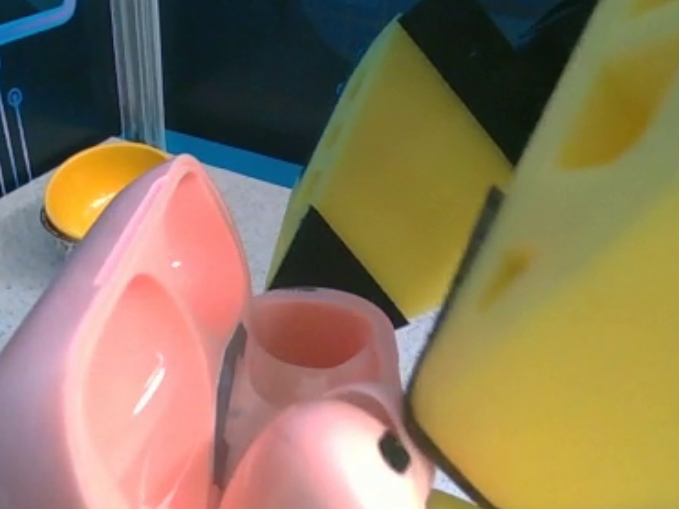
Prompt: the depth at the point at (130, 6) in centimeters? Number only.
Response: 76.9

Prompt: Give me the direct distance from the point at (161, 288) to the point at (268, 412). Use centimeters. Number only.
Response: 1.9

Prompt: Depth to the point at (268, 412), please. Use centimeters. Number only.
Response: 7.7

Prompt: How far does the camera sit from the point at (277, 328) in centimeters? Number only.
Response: 9.6

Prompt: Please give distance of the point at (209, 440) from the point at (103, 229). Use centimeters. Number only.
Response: 2.3

